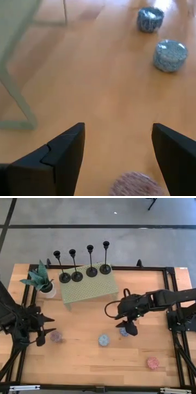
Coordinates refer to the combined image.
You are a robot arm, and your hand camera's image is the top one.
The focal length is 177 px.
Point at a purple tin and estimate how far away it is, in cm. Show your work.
Location: (135, 184)
Endpoints: (113, 184), (158, 184)
Size in the image = 158 - 113 = 45 px
Real size: about 5.6 cm
Distance from the camera = focal length * real size / size in the image = 177 * 5.6 / 45 = 22.0 cm
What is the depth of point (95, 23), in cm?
46.7
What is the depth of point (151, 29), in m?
0.424
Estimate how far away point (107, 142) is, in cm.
26.7
